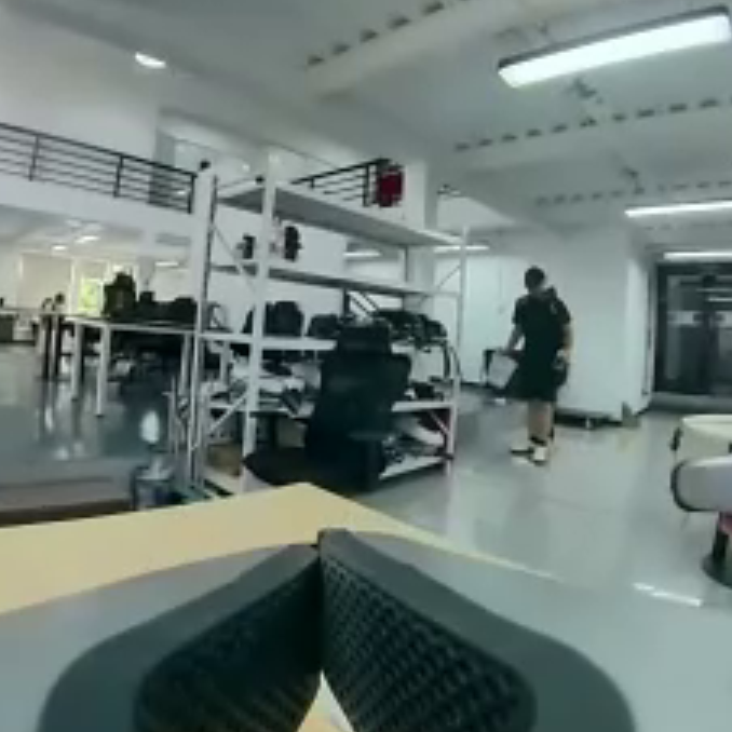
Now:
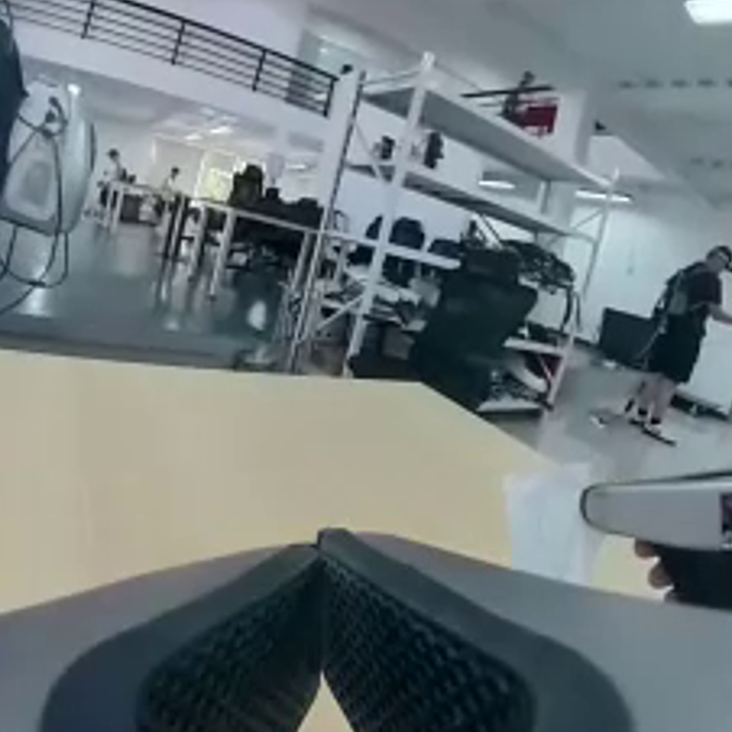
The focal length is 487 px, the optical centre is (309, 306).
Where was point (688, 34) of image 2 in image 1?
[508, 96]
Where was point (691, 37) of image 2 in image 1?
[511, 98]
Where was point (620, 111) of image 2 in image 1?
[460, 171]
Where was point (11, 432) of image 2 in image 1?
out of view
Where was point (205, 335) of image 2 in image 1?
[98, 458]
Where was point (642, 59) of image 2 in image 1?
[472, 124]
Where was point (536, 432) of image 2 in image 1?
[444, 484]
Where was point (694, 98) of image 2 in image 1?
[525, 149]
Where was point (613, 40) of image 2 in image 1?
[444, 110]
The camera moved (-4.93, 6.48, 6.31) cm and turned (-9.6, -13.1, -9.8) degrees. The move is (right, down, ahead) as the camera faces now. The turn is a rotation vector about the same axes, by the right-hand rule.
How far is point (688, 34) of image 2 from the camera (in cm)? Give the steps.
In image 1: (508, 96)
Lens distortion: too large to triangulate
Depth by eye ≈ 234.5 cm
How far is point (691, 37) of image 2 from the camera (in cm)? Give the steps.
In image 1: (511, 98)
Lens distortion: too large to triangulate
Depth by eye ≈ 236.5 cm
